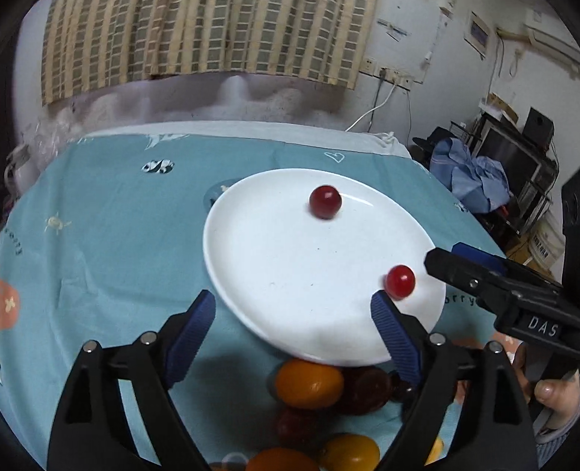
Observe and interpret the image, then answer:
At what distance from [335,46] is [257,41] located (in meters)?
0.310

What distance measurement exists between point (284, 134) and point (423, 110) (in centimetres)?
107.1

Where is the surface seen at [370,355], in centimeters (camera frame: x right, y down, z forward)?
(5.7, 8.6, 13.9)

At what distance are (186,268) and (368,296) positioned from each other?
6.96 inches

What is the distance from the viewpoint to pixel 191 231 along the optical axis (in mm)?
231

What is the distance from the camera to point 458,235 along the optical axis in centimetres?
29.8

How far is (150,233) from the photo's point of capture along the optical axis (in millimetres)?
215

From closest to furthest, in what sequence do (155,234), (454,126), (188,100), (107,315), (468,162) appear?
(107,315) < (155,234) < (188,100) < (468,162) < (454,126)

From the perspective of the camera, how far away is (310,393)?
0.369 feet

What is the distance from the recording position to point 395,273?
203mm

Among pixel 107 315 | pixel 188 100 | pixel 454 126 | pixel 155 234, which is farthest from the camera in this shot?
pixel 454 126

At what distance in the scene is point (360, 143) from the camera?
0.513m

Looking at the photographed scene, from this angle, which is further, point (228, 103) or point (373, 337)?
point (228, 103)

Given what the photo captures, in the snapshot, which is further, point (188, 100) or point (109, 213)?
point (188, 100)

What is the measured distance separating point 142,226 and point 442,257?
0.282m

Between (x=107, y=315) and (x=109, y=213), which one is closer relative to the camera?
(x=107, y=315)

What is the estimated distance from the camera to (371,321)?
187 millimetres

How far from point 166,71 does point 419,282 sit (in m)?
0.923

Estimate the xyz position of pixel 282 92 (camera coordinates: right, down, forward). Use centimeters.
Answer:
(-3.6, -62.7, 85.8)

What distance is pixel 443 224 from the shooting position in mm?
314

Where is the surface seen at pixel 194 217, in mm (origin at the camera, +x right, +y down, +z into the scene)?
(-110, -21, 246)

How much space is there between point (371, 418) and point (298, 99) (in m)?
1.077

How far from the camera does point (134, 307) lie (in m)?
0.157
